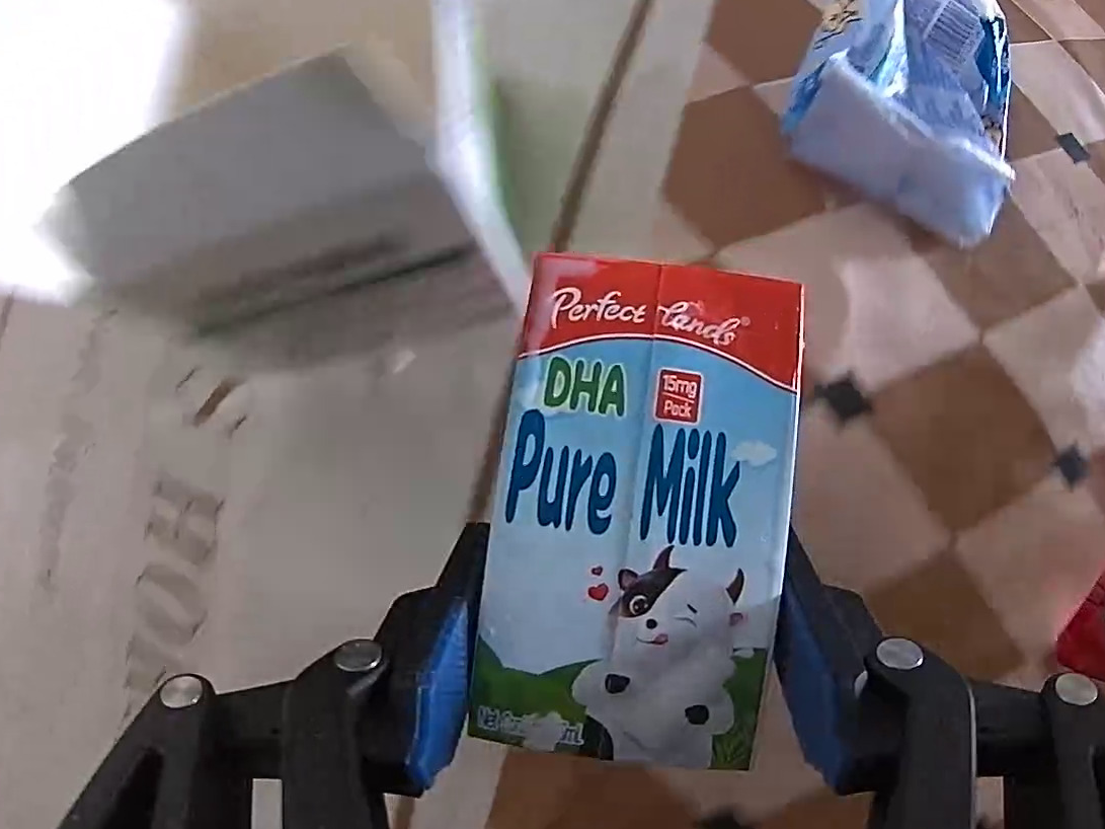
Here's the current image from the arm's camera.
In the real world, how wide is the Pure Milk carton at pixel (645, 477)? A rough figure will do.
To grasp the Pure Milk carton at pixel (645, 477), the gripper must open about 47 millimeters.
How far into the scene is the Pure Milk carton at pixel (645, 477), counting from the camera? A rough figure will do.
From the viewpoint of this photo, the Pure Milk carton at pixel (645, 477) is 97 millimeters away.
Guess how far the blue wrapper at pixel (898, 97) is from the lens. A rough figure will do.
In this image, the depth of the blue wrapper at pixel (898, 97) is roughly 161 millimeters.
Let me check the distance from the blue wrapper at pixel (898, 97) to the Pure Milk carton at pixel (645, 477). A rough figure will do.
The Pure Milk carton at pixel (645, 477) lies at a distance from the blue wrapper at pixel (898, 97) of about 141 millimeters.
